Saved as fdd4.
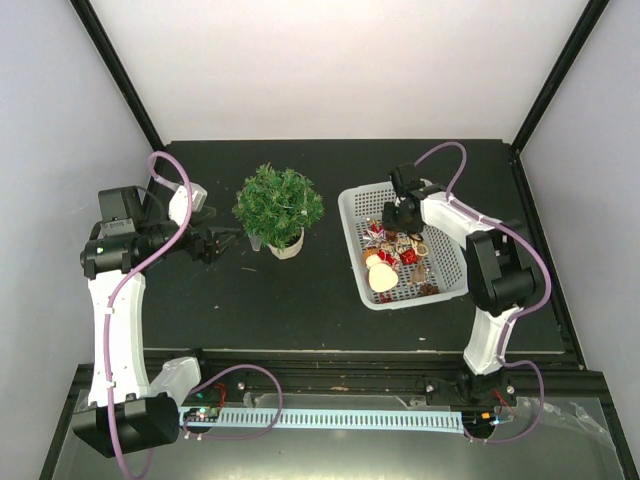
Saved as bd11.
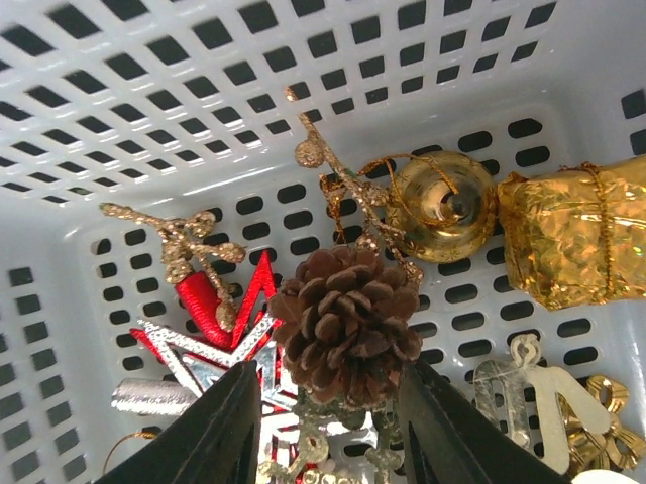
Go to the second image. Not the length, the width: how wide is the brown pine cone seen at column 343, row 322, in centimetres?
3.7 cm
